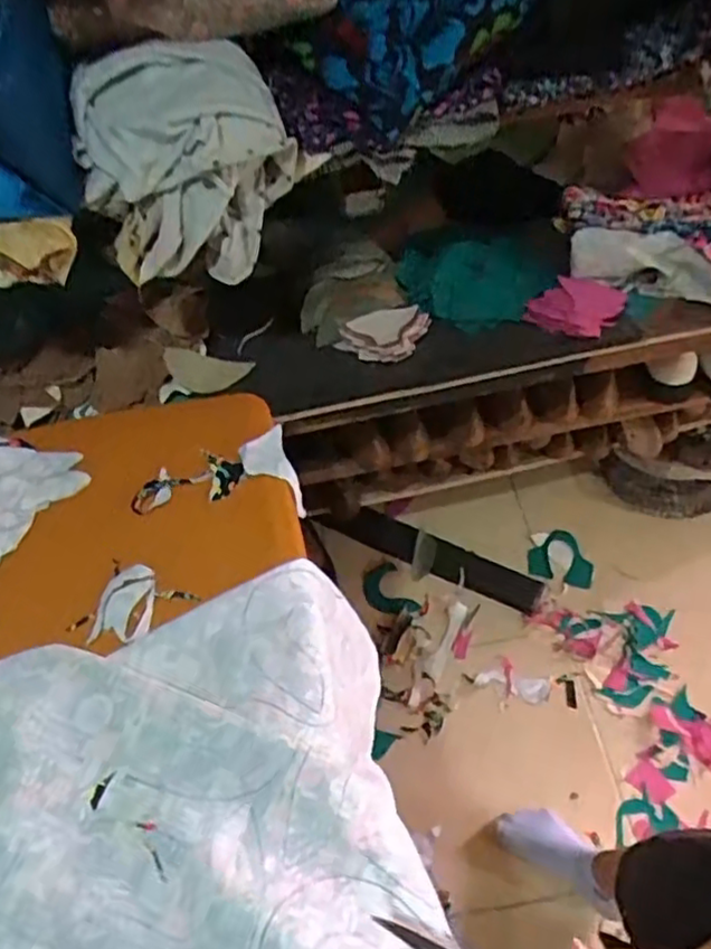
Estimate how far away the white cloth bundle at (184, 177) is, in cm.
70.4
